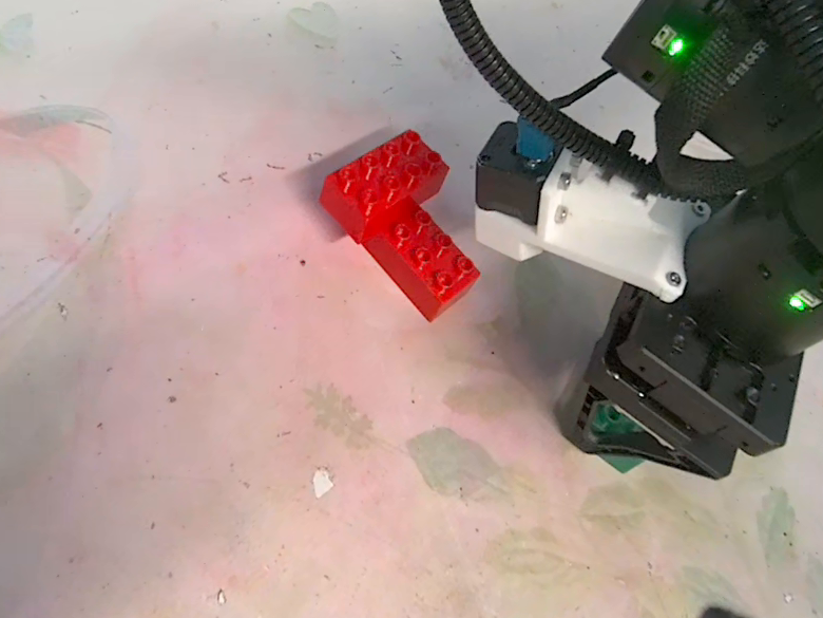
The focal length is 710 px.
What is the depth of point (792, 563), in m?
0.35
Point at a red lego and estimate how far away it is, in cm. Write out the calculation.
Pixel: (372, 194)
Endpoints: (361, 159), (473, 284)
Span in the image = √((473 − 361)² + (284 − 159)²) = 168 px
Real span ≈ 8.2 cm
Distance from the camera = focal length × real span ÷ span in the image = 710 × 8.2 ÷ 168 = 34.7 cm
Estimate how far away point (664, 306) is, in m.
0.28
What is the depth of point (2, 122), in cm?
35.8
